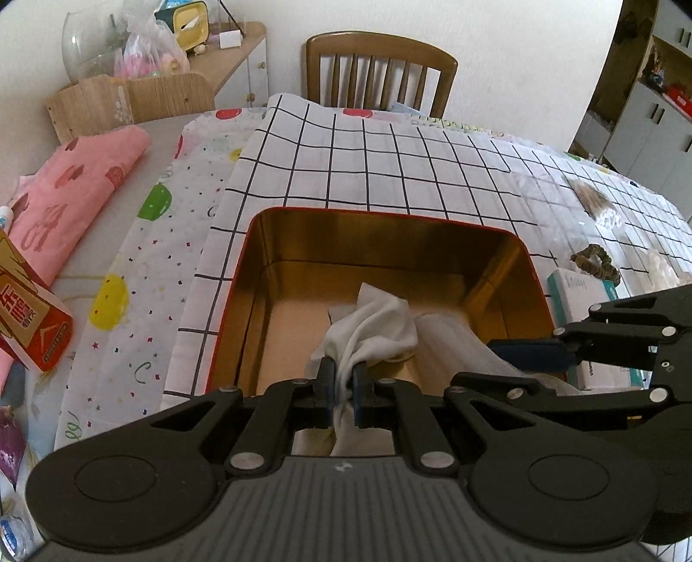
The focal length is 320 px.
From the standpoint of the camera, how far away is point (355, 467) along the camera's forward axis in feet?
0.187

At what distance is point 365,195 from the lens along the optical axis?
30.0 cm

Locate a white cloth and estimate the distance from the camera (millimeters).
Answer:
[372, 329], 162 millimeters

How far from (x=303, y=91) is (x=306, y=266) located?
0.959m

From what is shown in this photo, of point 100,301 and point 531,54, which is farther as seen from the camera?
point 531,54

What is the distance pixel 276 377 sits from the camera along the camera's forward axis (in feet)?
0.645

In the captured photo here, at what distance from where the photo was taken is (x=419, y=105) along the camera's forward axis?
0.884 m

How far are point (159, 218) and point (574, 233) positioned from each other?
17.57 inches

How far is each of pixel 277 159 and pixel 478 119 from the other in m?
1.044

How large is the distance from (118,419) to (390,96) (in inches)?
41.45

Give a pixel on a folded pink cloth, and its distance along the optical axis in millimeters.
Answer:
[73, 190], 266 millimeters

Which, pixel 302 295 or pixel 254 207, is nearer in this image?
pixel 302 295

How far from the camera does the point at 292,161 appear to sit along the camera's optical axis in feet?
1.059

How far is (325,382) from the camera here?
0.109 metres

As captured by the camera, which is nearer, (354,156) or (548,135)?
(354,156)

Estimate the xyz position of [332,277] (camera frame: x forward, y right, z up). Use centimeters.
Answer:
(23.8, -0.7, 0.7)

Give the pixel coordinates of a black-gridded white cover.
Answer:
(368, 164)

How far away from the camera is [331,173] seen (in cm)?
31.6

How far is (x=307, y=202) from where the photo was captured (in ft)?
0.944

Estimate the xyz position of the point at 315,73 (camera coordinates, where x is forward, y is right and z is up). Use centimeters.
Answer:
(83.2, -8.4, 65.7)

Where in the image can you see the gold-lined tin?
(433, 225)
